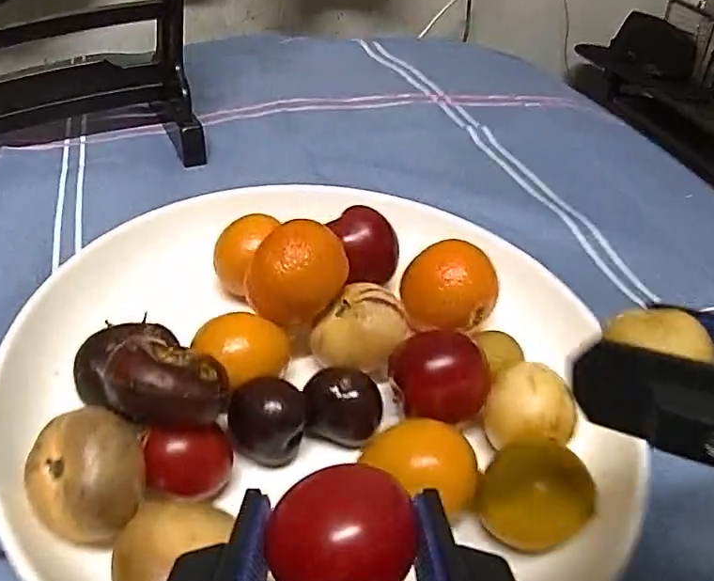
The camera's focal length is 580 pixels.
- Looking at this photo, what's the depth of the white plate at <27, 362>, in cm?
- 19.9 cm
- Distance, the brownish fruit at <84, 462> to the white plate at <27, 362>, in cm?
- 7.2 cm
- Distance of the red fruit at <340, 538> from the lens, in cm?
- 9.7 cm
